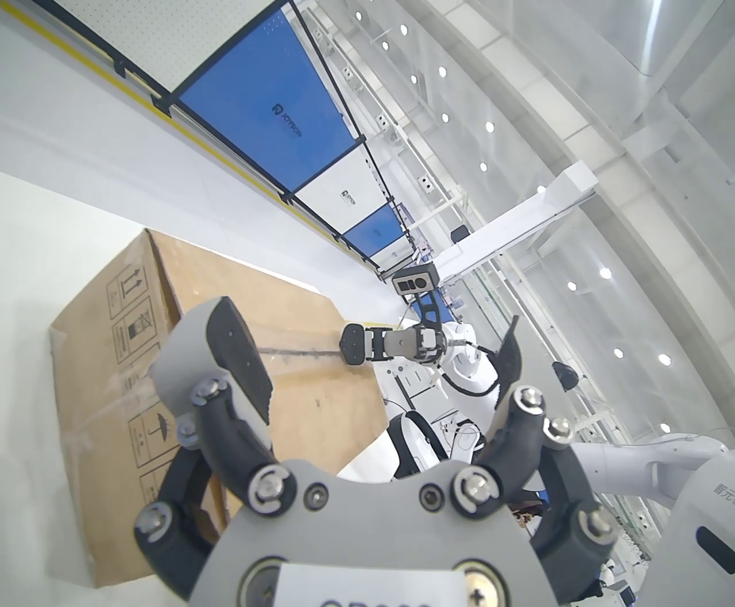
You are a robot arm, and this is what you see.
Of the spot at pixel [628, 103] and the spot at pixel [236, 189], the lower depth value goes to the spot at pixel [236, 189].
The distance from the camera to the spot at pixel [581, 287] is 7.8 meters.
The distance from the camera to the spot at pixel [143, 34] comes out to 1.4 meters.
Looking through the camera, the spot at pixel [651, 298] is about 6.9 meters away.
The real-world distance between the spot at pixel [651, 298] and the spot at pixel [236, 189] is approximately 9.7 meters.
